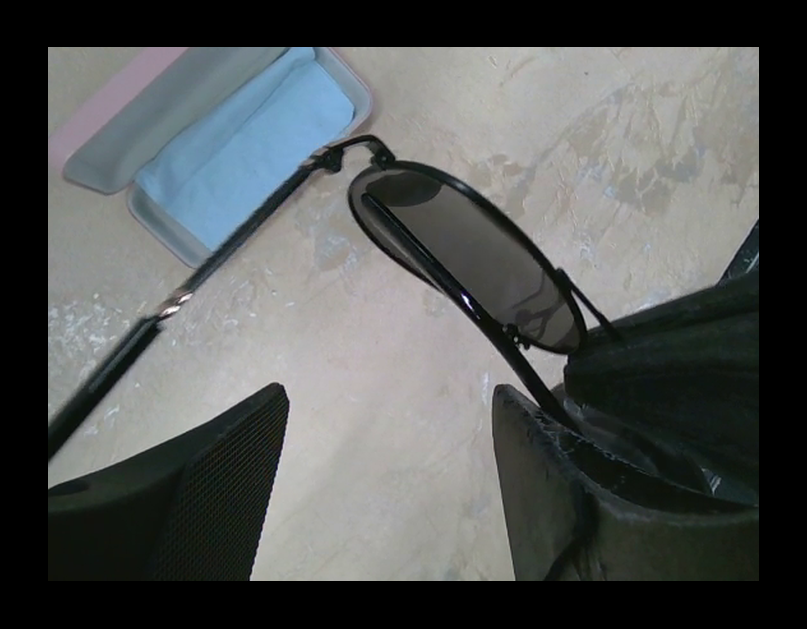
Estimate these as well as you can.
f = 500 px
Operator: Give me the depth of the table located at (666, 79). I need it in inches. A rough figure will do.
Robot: It's about 15 inches away.
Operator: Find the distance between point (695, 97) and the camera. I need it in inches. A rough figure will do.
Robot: Its depth is about 15 inches.
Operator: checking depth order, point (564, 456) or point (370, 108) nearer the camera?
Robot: point (564, 456)
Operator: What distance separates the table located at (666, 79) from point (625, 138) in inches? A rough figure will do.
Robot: Looks like 2 inches.
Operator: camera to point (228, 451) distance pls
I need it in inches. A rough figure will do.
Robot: About 4 inches.
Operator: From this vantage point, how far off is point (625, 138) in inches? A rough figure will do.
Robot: 15 inches from the camera.
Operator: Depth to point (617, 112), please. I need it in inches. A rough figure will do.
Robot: 14 inches or so.
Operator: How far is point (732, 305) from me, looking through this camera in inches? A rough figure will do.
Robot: Somewhere near 4 inches.
